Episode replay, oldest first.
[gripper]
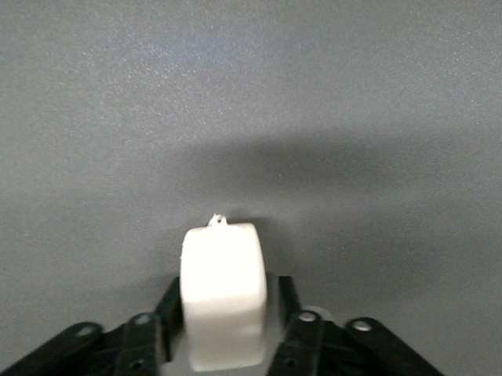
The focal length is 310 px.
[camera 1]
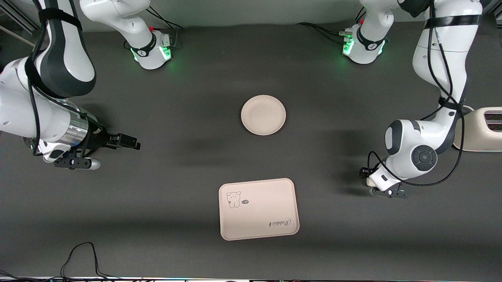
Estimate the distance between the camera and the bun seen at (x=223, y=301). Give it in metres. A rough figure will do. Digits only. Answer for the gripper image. 0.12
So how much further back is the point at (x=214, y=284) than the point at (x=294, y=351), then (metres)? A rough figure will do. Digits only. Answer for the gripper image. 0.03
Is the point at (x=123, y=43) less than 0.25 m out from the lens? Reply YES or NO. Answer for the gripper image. YES.
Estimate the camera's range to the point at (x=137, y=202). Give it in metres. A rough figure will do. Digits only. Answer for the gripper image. 0.16
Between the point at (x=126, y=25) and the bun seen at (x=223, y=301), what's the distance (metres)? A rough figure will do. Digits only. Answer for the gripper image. 0.13
